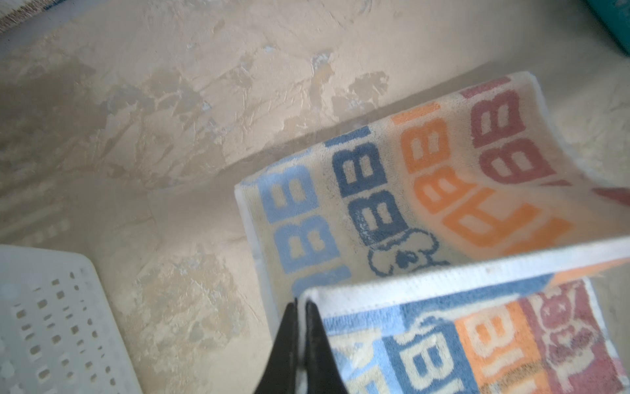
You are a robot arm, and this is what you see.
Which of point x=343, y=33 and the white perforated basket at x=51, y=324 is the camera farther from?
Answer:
point x=343, y=33
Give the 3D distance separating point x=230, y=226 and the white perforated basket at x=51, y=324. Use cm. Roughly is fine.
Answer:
~11 centimetres
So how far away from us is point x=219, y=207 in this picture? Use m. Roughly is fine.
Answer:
About 0.19 metres.
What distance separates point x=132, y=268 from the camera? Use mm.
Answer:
Roughly 186 millimetres.
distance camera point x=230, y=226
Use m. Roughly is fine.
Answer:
0.19 metres, roughly.
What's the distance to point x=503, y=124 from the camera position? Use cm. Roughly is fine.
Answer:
Point x=503, y=124 sits about 19 centimetres away.
